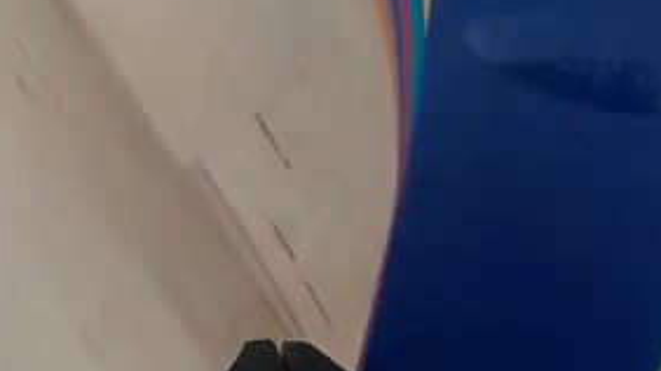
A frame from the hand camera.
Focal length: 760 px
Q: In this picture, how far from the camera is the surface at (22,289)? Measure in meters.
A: The surface at (22,289) lies at roughly 0.179 meters from the camera.
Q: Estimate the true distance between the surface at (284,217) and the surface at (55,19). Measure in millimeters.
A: The real-world distance between the surface at (284,217) and the surface at (55,19) is approximately 76 millimeters.
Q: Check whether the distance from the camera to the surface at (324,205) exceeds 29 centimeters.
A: nope
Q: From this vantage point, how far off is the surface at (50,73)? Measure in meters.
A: From the viewpoint of this photo, the surface at (50,73) is 0.182 meters away.
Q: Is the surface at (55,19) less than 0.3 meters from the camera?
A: yep
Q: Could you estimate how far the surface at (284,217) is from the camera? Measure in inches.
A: The camera sees the surface at (284,217) at a depth of 6.7 inches.
